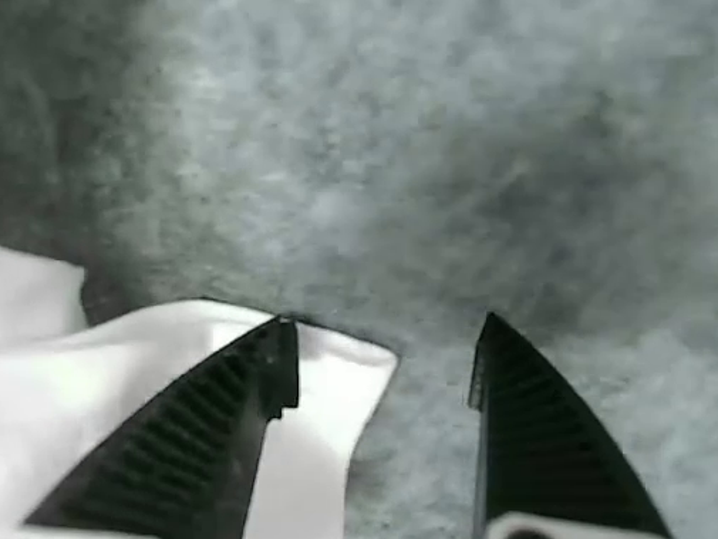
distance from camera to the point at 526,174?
~0.104 m
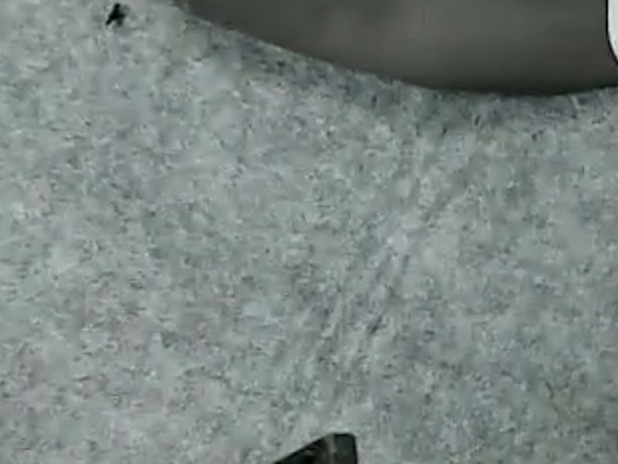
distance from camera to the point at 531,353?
~0.216 m
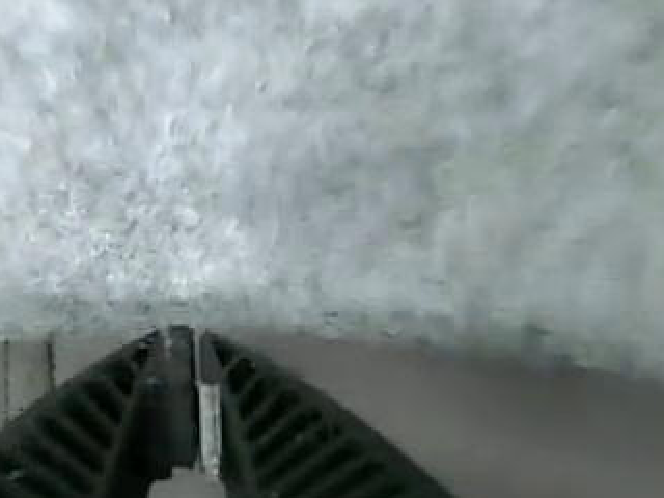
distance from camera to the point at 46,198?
~0.147 m
